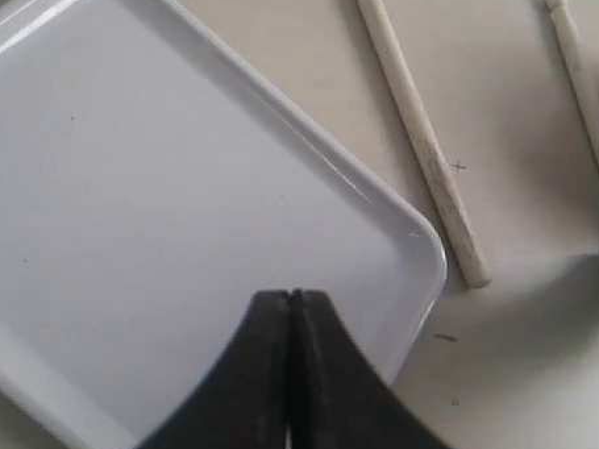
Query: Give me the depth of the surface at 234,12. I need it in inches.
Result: Approximately 14.5 in.
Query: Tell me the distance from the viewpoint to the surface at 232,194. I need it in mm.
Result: Roughly 332 mm.
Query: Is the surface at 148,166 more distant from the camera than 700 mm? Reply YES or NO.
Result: NO.
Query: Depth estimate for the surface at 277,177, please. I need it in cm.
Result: 34.5 cm from the camera.
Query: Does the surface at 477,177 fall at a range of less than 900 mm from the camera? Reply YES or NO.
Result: YES.
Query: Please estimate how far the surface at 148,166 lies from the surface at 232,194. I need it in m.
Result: About 0.045 m, straight-line.
